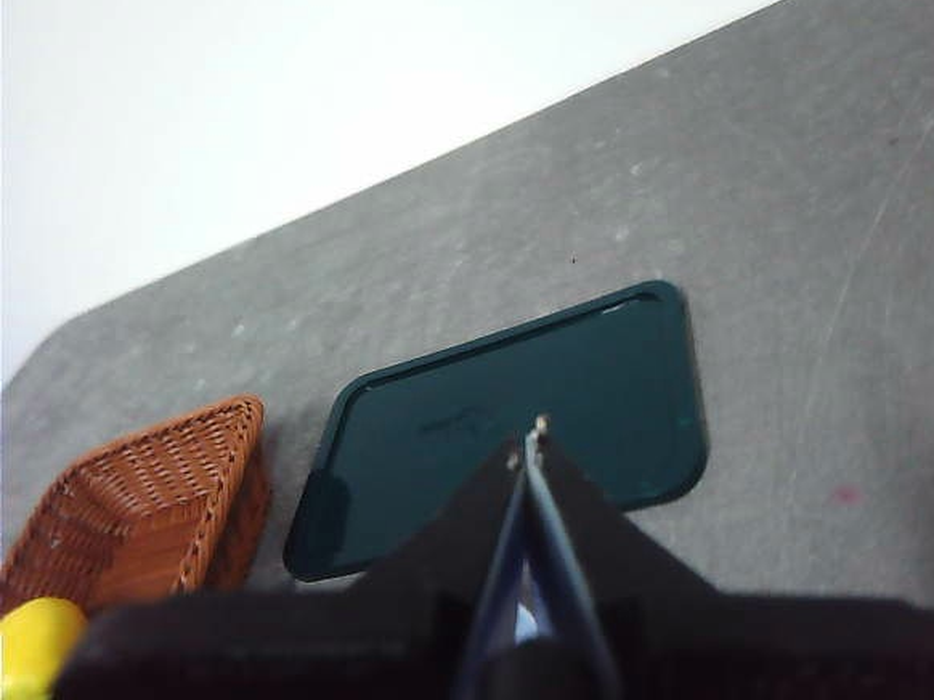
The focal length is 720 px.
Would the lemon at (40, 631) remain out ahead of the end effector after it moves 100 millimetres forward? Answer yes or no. Yes.
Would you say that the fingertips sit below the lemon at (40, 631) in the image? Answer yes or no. No.
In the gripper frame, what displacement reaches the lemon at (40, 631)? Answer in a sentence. Go 280 millimetres to the left, 250 millimetres down and 218 millimetres forward.
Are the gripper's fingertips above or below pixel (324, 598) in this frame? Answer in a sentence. The gripper's fingertips appear above pixel (324, 598) in the frame.
